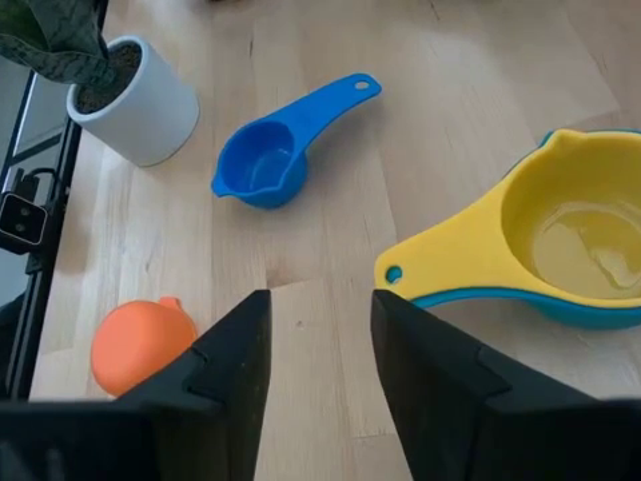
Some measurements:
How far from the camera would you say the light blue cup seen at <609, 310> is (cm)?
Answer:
17.6 cm.
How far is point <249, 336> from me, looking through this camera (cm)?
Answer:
Point <249, 336> sits about 7.6 cm away.
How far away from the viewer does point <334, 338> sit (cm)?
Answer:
Roughly 26.7 cm.
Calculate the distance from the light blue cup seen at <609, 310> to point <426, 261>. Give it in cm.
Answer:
I'd say 7.3 cm.
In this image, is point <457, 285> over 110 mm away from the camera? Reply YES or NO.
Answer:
YES
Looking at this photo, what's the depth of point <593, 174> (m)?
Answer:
That's 0.213 m.
